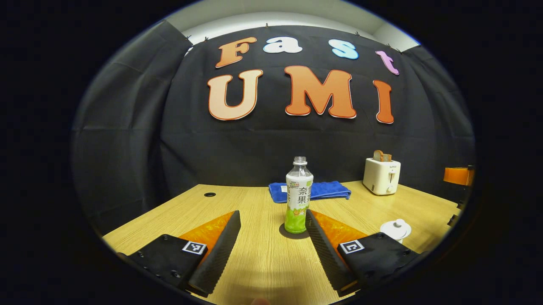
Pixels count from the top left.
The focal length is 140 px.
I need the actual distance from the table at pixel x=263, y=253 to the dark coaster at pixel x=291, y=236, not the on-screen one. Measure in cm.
Roughly 9.0 cm.
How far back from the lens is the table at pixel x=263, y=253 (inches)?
Roughly 8.4 in.
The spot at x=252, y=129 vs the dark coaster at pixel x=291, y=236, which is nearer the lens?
The dark coaster at pixel x=291, y=236.
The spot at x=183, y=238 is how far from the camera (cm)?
Roughly 7.2 cm.
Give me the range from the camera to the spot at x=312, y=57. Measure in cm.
Roughly 51.9 cm.
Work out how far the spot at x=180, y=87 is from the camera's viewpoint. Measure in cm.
Roughly 59.1 cm.
